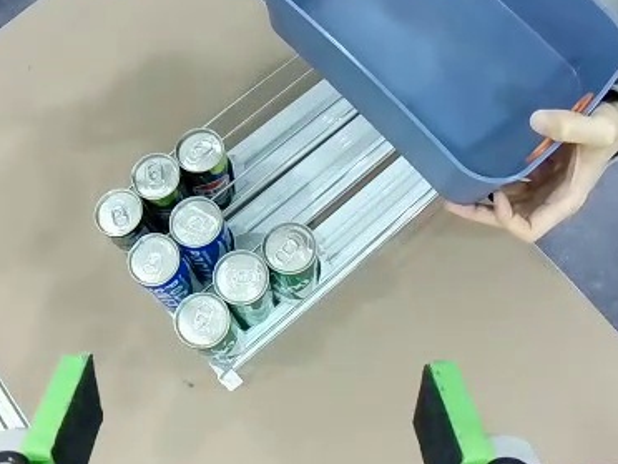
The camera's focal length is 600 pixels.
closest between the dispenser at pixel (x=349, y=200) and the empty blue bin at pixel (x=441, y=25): empty blue bin
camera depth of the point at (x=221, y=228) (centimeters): 56.3
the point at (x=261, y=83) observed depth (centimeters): 77.3
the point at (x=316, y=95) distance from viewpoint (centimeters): 76.0
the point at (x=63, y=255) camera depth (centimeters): 70.2
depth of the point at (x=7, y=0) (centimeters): 192.8
